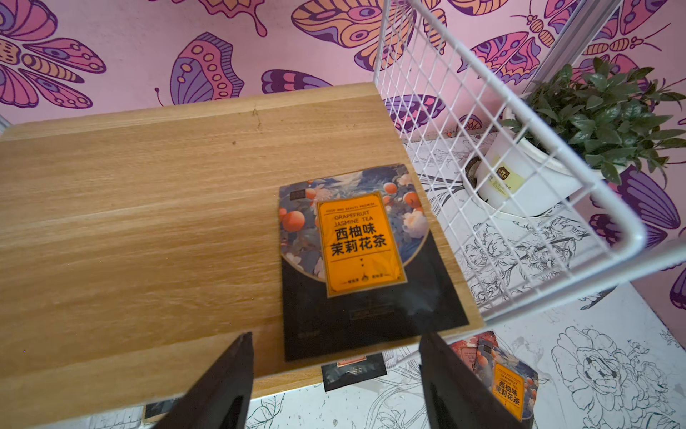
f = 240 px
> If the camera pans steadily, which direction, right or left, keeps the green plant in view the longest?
right
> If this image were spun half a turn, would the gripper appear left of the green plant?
no
